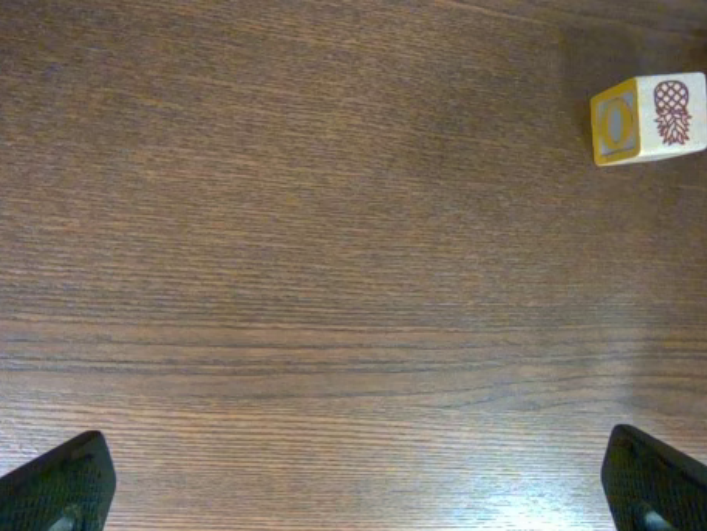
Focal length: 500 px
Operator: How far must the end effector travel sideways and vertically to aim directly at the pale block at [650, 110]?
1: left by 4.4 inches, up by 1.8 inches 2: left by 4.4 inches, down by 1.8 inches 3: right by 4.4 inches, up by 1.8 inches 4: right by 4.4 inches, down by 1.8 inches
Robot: 3
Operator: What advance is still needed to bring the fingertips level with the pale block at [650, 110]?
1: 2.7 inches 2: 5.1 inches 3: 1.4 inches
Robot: 2
